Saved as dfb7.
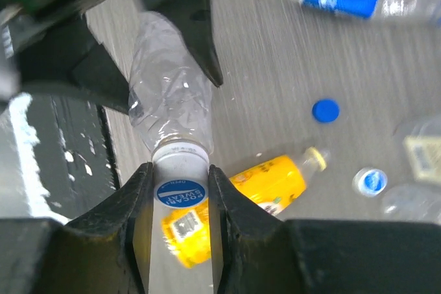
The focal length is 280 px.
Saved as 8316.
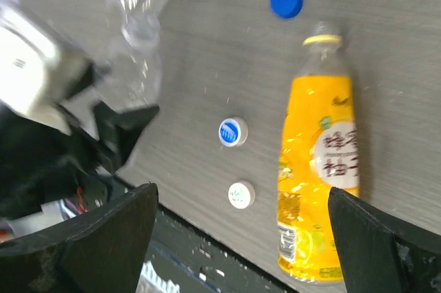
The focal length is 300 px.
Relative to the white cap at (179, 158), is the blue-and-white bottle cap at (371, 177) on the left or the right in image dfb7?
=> right
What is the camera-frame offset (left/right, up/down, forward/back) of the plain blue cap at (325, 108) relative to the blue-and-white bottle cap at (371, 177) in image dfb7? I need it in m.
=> left 0.054, then up 0.085, then forward 0.006
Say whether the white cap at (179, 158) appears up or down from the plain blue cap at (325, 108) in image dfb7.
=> down
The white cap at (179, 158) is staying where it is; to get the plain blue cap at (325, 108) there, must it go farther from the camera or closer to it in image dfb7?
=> closer
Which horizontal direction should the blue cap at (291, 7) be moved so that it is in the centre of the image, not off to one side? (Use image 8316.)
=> left
